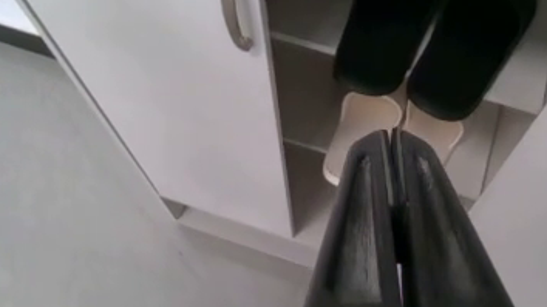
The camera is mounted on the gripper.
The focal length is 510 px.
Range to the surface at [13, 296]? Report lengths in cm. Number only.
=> 123.4
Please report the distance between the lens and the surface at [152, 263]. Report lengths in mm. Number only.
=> 1225
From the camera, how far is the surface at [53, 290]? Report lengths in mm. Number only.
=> 1225
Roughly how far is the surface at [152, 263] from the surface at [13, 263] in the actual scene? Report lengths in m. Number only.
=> 0.330
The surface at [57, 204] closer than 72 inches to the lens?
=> yes
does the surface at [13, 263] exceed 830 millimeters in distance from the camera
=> yes
